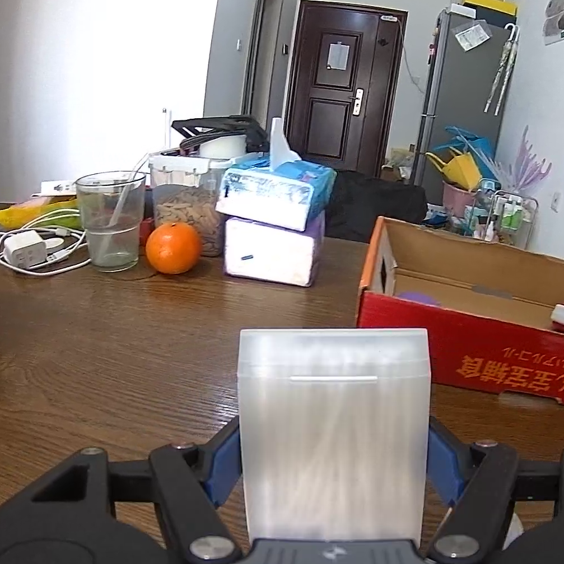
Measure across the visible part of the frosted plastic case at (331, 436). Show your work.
Real span: about 5.3 cm
Endpoints: (241, 436), (427, 436)
Apparent span = 427 - 241 = 186 px
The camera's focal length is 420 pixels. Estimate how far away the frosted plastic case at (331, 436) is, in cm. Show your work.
Depth = focal length * real span / apparent span = 420 * 5.3 / 186 = 12.0 cm
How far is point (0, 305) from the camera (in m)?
0.334
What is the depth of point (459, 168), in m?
2.391
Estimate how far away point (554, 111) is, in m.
1.693
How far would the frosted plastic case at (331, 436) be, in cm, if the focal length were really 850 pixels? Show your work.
Depth = focal length * real span / apparent span = 850 * 5.3 / 186 = 24.2 cm
